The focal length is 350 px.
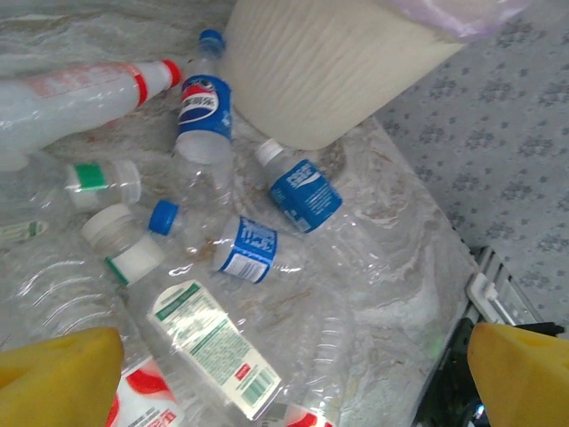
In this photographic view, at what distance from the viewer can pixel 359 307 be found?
439mm

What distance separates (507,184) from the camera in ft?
2.083

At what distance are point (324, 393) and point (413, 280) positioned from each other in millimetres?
280

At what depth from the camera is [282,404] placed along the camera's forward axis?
283 millimetres

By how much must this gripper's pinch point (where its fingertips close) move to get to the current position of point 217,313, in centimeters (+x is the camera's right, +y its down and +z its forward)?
(-5.8, 4.4, 18.4)

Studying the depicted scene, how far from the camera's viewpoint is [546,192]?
602 mm

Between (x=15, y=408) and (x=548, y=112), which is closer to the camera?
(x=15, y=408)

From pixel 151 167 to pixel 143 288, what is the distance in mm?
141

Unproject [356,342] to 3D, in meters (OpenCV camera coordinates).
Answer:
(0.080, 0.153, 0.416)

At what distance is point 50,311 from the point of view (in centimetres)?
22.6

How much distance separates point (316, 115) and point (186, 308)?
0.813 feet

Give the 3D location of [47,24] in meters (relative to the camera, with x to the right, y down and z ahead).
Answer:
(-0.251, -0.197, 0.359)

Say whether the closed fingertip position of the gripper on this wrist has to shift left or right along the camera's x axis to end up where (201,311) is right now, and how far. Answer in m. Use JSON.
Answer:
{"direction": "left", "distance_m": 0.069}

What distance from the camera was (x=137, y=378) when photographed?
0.225 m

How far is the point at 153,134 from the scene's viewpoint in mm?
376

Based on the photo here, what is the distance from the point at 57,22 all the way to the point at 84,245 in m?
0.267

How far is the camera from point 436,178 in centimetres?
71.1

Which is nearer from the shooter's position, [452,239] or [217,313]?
[217,313]

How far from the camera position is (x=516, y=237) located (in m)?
0.663

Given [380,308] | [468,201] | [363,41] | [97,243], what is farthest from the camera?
[468,201]

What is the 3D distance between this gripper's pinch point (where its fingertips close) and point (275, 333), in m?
0.282

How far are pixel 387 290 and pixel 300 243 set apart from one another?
19.1 cm

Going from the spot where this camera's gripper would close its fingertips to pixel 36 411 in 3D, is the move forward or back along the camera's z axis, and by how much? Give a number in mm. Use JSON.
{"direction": "back", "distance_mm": 28}

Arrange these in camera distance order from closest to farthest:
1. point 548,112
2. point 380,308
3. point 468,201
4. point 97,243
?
1. point 97,243
2. point 380,308
3. point 548,112
4. point 468,201

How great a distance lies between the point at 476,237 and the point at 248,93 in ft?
1.830

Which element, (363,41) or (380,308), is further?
(380,308)

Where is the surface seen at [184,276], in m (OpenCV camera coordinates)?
(-0.084, 0.050, 0.281)
